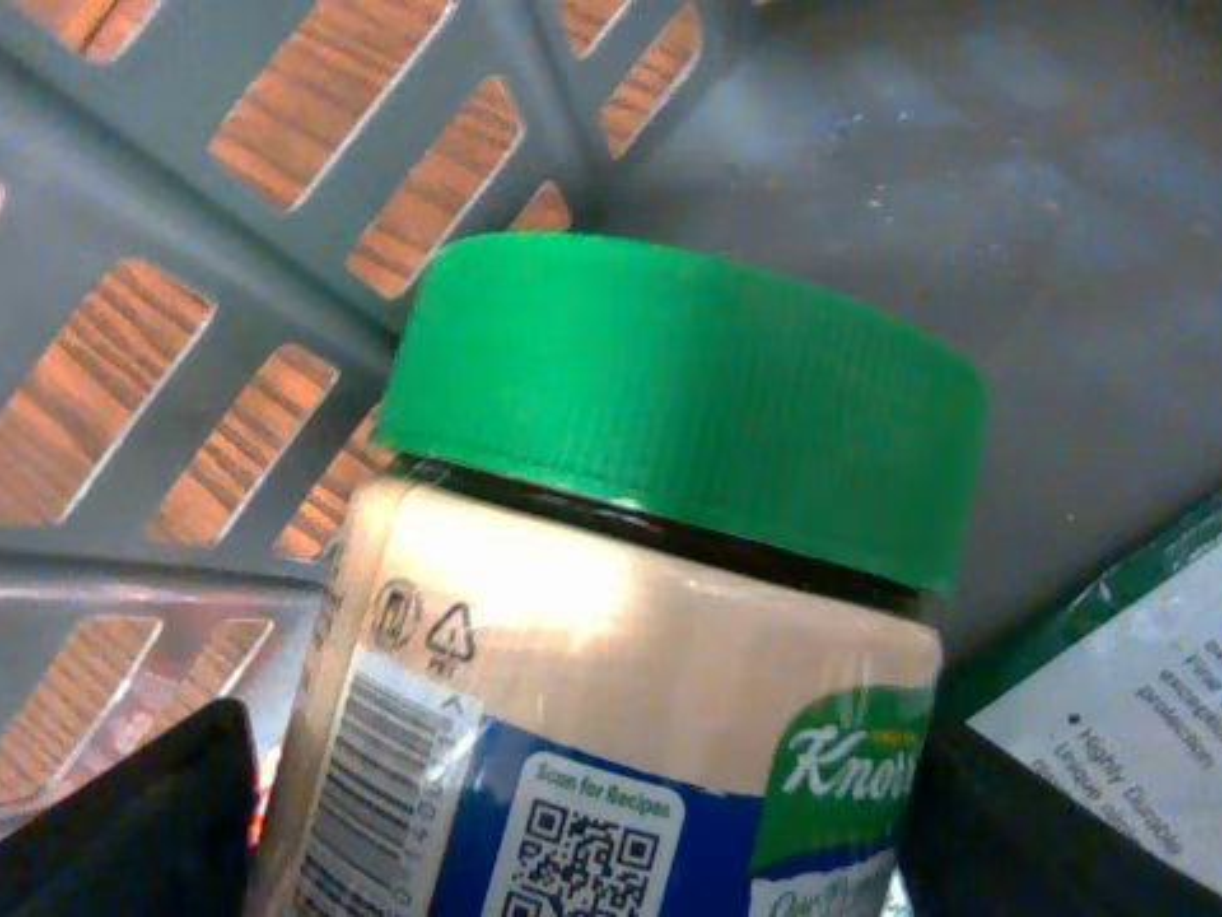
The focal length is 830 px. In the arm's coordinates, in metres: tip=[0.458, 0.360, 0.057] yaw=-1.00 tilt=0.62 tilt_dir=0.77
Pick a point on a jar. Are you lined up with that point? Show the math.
Jar: pixel (609, 724)
Going straight down, the gripper lands at: (564, 751)
Offset right in the image ≈ 0.008 m
Offset up in the image ≈ 0.008 m
Image right, in the arm's axes = (cos(yaw), sin(yaw)) = (cos(-1.00), sin(-1.00)) = (0.540, -0.841)
Image up, in the arm's axes = (-sin(yaw), cos(yaw)) = (0.841, 0.540)
Move = offset right · image right + offset up · image up = 0.008 · (0.540, -0.841) + 0.008 · (0.841, 0.540) = (0.011, -0.002) m
Target = tip + move = (0.458, 0.360) + (0.011, -0.002) = (0.469, 0.358) m
Distance to move = √(0.011² + (-0.002)²) = 0.011 m
Lined up (within 0.02 m)? 0.011 < 0.02, so yes
